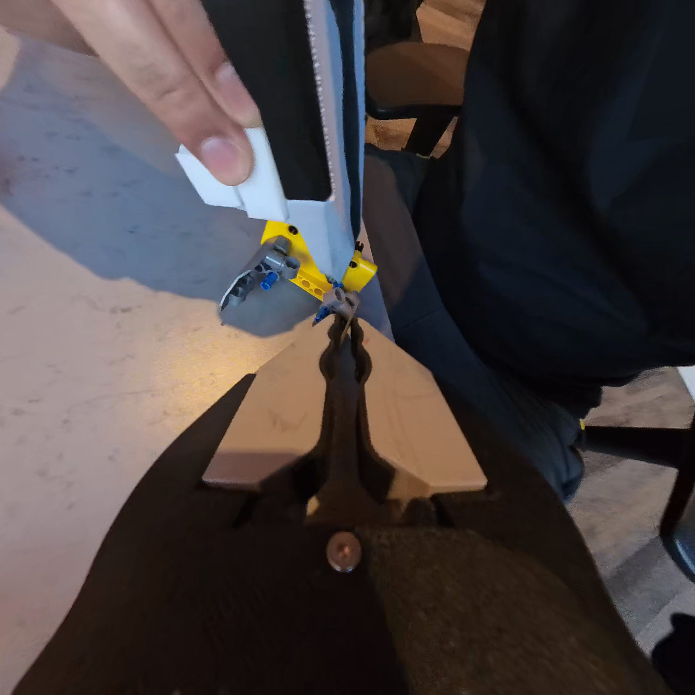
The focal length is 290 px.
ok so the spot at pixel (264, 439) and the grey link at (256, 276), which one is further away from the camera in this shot The grey link at (256, 276)
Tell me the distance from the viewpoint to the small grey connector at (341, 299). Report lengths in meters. 0.140 m
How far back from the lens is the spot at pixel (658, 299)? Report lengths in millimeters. 194 mm
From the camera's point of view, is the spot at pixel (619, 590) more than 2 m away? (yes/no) No
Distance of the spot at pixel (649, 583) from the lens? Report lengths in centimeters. 110.8 cm
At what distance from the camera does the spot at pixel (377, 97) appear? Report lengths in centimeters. 31.6 cm
